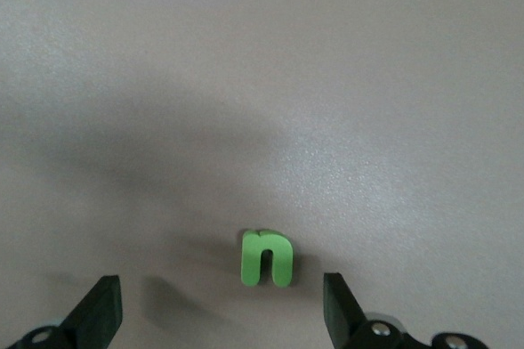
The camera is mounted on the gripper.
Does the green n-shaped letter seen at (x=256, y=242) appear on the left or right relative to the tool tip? Right.
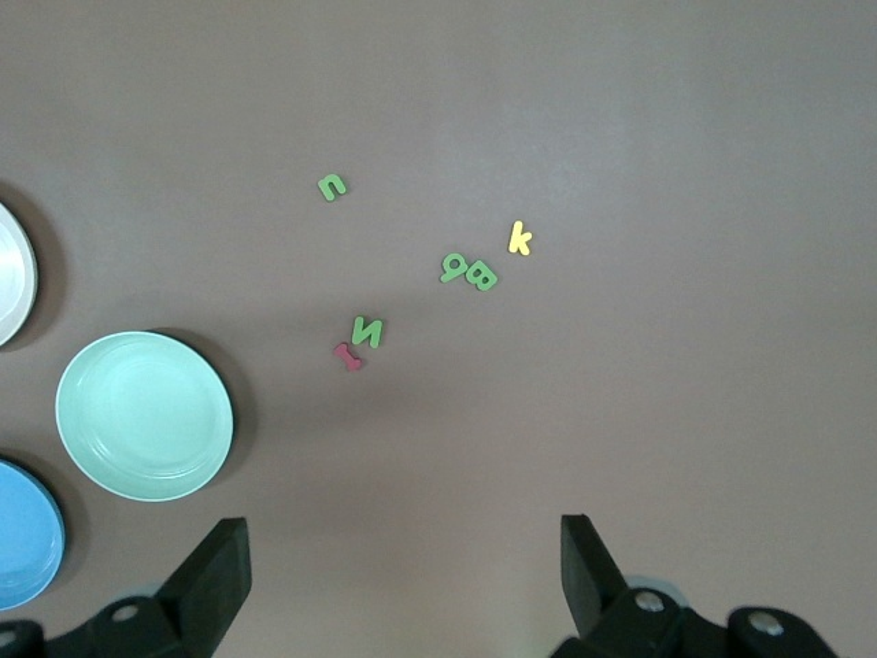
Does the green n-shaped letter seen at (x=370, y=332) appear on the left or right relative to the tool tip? Left.
